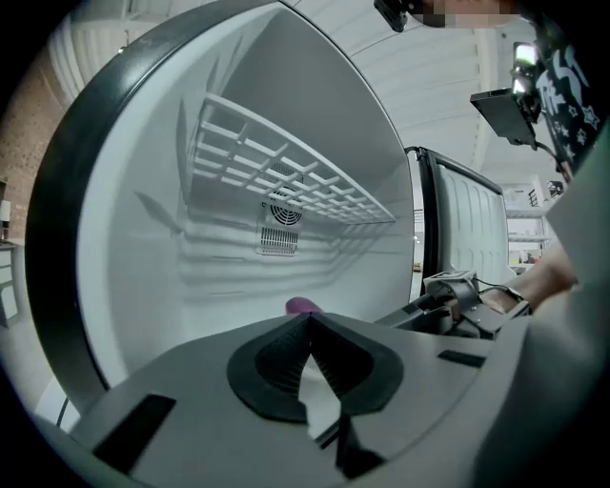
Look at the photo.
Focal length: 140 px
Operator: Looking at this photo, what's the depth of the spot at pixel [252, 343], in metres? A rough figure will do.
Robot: 0.06 metres.
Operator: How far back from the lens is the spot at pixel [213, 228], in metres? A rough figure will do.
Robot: 0.21 metres.
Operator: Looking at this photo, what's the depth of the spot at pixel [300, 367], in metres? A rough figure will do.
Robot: 0.09 metres.
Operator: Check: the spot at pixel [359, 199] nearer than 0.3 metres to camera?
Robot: Yes.
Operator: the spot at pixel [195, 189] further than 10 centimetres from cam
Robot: Yes.
